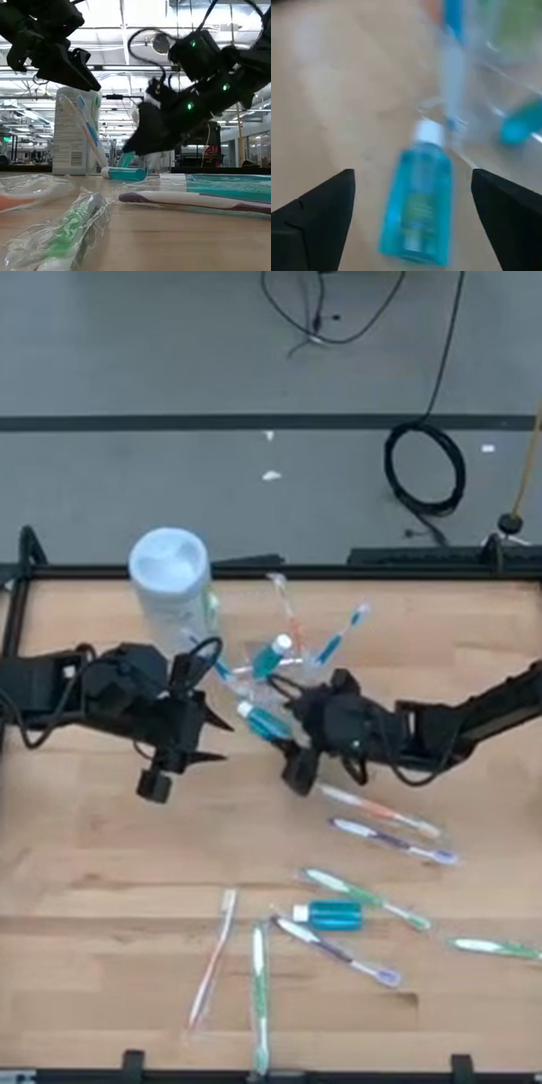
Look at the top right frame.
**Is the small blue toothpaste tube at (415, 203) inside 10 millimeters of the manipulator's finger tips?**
no

